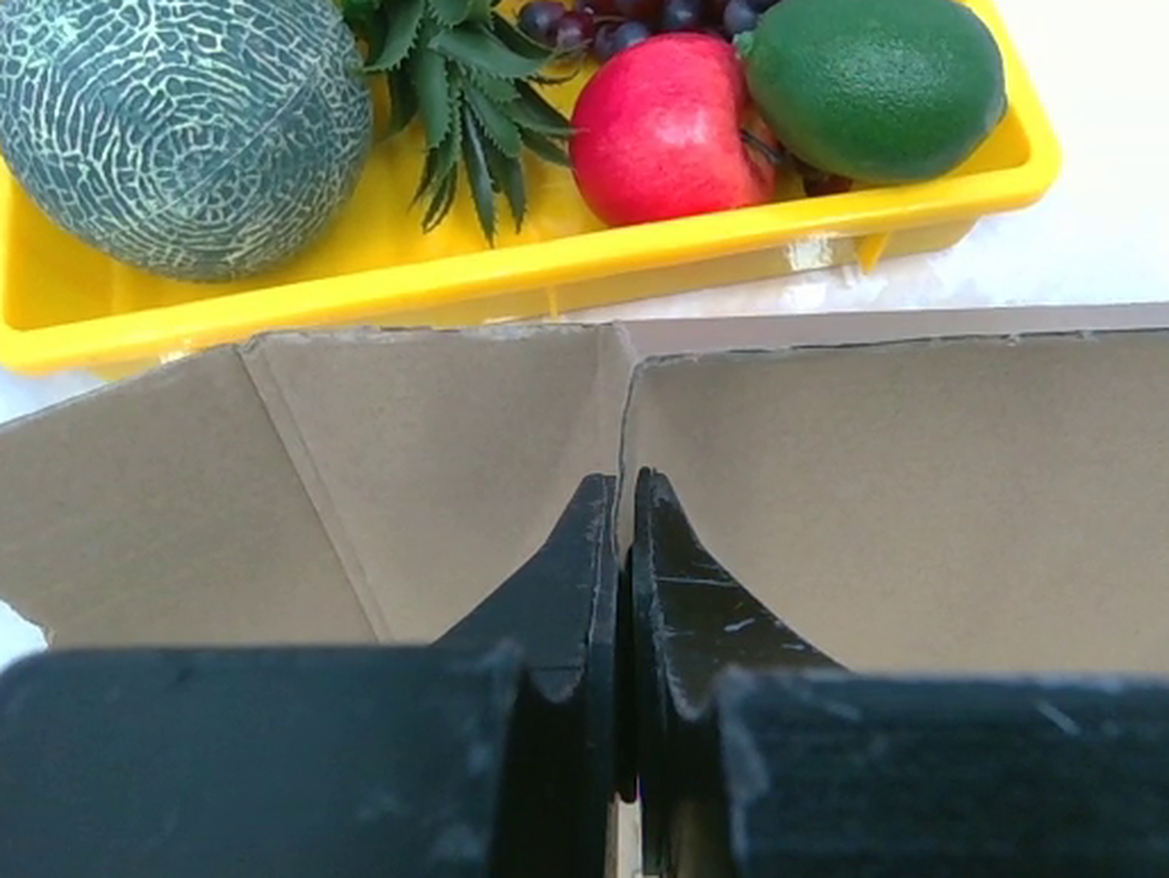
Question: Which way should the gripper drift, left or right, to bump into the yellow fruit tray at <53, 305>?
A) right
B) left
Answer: B

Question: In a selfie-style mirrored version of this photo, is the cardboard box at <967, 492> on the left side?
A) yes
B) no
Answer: A

